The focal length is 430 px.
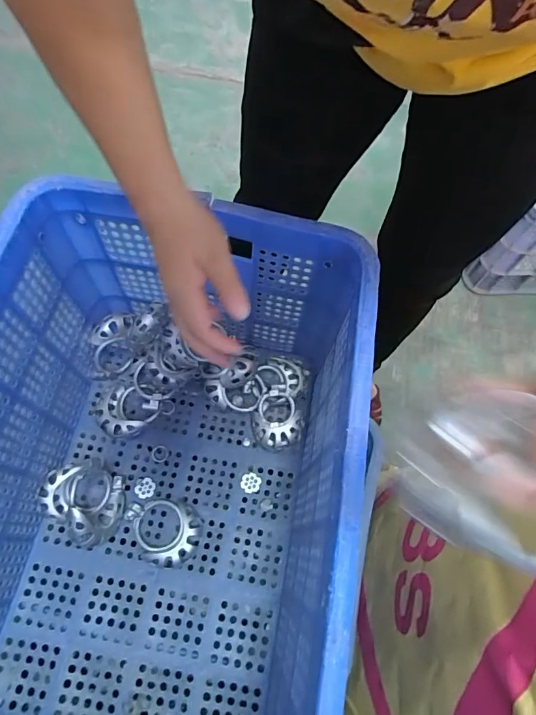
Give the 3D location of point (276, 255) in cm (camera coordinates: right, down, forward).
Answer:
(0.9, -10.7, 45.0)

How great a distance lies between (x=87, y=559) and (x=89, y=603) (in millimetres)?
50

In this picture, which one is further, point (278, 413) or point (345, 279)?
point (278, 413)

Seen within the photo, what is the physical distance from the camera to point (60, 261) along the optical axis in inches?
19.00

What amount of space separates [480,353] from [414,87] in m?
0.801

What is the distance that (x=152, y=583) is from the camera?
1.743 ft

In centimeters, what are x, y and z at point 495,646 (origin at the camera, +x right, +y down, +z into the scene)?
(16.2, 20.6, 30.5)

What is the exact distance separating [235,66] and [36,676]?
1639 mm

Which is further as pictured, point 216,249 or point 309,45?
point 309,45

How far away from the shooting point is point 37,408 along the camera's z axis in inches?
19.52

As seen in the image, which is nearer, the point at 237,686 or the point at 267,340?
the point at 237,686

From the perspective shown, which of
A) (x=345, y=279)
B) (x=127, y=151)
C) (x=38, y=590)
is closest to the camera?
(x=127, y=151)

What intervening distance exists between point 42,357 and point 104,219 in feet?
0.555

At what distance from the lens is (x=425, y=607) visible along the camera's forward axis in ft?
1.312

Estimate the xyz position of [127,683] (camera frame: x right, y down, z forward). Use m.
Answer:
(-0.160, 0.372, 0.489)

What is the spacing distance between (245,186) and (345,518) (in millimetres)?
449

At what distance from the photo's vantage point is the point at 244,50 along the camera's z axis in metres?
1.426

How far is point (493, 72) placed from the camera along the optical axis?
0.328 meters

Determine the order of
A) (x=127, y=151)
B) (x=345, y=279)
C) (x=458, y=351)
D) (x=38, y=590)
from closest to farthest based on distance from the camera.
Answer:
(x=127, y=151), (x=345, y=279), (x=38, y=590), (x=458, y=351)

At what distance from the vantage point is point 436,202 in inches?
20.56

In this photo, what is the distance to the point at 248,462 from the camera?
0.596 metres

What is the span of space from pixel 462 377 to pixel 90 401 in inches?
31.10

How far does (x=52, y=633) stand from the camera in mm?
506
